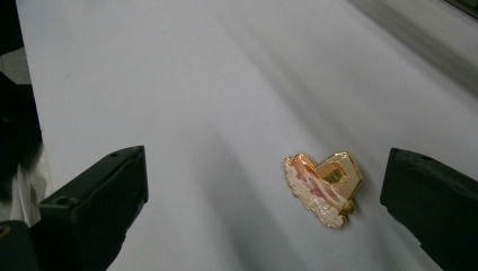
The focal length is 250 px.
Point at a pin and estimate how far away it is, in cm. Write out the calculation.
Pixel: (324, 183)
Edges: (292, 192), (355, 190)
Size in the image = sqrt((355 - 292)**2 + (192 - 190)**2) = 63 px
Actual size ~ 2.8 cm
Distance = focal length * actual size / size in the image = 250 * 2.8 / 63 = 11.1 cm
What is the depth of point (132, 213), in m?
0.076
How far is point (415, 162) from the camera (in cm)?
7.2
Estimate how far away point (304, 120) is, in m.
0.131
